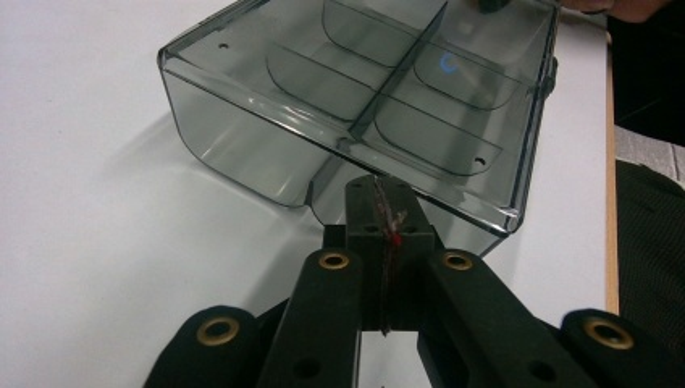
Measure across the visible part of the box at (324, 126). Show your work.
Actual size ≈ 13.4 cm
Opposite edges: (178, 126), (538, 126)
Size in pixels = 538 - 178 = 360 px
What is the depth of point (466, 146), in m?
0.181
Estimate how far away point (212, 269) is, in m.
0.124
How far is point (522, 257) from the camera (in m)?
0.150
